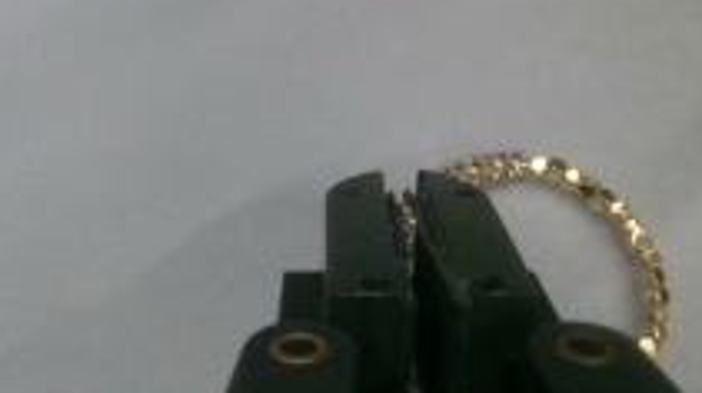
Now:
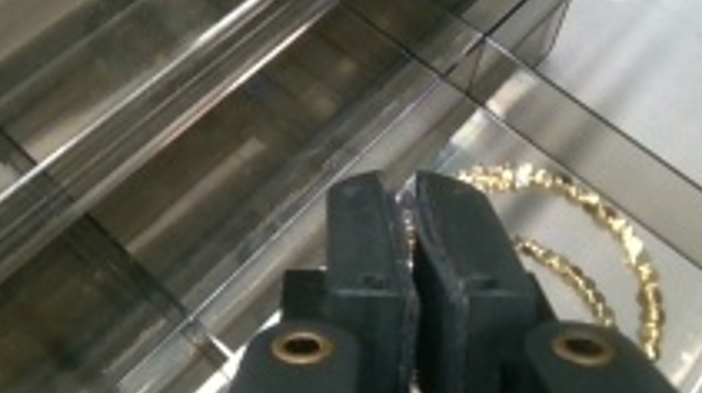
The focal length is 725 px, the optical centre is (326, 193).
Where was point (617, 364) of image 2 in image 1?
on the gripper
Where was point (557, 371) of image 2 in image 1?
on the gripper
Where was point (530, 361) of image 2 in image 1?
on the gripper
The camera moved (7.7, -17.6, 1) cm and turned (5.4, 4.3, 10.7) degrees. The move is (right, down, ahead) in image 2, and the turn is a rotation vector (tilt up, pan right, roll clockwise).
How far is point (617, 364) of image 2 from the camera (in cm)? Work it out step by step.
Same point in image 1: it moves with the camera, so can't triangulate
Depth by eye ≈ 6.9 cm
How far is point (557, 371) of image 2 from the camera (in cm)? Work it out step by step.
Same point in image 1: it moves with the camera, so can't triangulate
Depth by eye ≈ 6.8 cm
